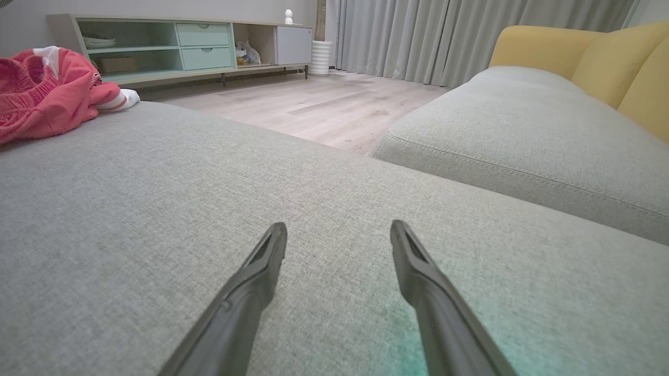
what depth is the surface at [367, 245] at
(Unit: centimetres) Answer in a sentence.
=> The surface at [367, 245] has a depth from the camera of 13.3 cm.
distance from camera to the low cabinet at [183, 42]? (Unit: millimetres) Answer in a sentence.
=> The z-distance from the camera to the low cabinet at [183, 42] is 1702 mm.
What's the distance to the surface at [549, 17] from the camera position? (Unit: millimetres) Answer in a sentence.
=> Seen from the camera, the surface at [549, 17] lies at a depth of 2352 mm.
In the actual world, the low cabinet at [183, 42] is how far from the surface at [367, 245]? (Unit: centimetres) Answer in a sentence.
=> The 3D distance between the low cabinet at [183, 42] and the surface at [367, 245] comes to 220.4 cm.
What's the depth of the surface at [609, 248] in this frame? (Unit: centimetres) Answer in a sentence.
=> Seen from the camera, the surface at [609, 248] lies at a depth of 15.7 cm.
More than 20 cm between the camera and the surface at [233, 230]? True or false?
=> False
